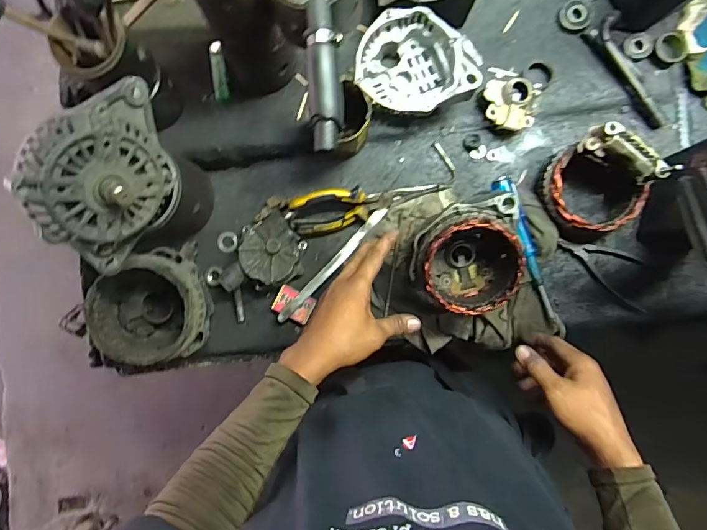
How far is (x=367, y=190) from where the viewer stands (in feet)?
1.991

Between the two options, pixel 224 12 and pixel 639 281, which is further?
pixel 639 281

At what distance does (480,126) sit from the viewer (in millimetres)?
602

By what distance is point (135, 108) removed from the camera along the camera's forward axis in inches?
16.68

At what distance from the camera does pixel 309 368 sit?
0.427 metres

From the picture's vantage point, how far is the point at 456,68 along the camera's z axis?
1.745 ft

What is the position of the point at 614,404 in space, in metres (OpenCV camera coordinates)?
(0.268, 0.143, 0.457)

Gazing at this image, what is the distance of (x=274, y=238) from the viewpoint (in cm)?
55.3

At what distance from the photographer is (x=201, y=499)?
1.244 feet

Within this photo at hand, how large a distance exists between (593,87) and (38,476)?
1978 millimetres

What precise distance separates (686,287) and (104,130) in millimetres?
724

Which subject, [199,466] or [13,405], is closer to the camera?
[199,466]

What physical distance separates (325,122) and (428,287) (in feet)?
0.753

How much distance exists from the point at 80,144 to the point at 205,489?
0.332 m

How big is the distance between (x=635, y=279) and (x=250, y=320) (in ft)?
1.744

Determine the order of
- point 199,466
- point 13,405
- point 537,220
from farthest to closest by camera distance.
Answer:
point 13,405 → point 537,220 → point 199,466

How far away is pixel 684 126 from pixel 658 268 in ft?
0.643

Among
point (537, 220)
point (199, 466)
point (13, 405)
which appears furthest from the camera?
point (13, 405)

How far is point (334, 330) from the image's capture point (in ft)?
1.444

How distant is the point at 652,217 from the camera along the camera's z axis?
0.584 meters

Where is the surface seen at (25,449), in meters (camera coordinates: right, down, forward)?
(-1.195, 0.670, 1.509)

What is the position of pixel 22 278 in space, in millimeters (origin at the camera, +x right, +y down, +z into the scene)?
(-1177, 49, 1473)
